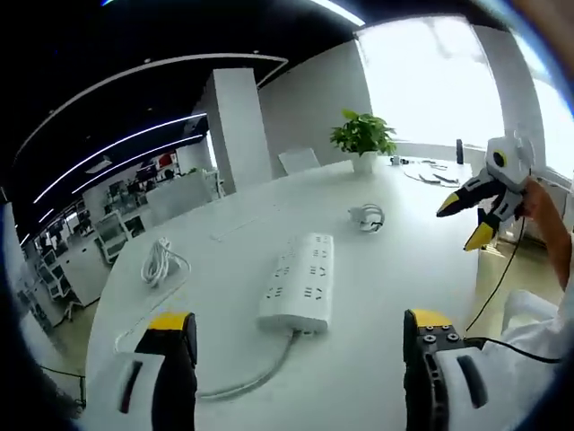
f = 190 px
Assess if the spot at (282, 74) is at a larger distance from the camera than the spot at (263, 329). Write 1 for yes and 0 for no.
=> 1
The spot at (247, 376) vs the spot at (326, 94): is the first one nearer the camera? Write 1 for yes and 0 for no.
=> 1
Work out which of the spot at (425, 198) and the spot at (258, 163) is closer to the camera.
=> the spot at (425, 198)
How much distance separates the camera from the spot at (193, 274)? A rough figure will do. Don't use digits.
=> three hundred seventy-one millimetres
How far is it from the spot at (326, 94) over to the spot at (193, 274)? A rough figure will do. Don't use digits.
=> two thousand nine hundred seventy-eight millimetres
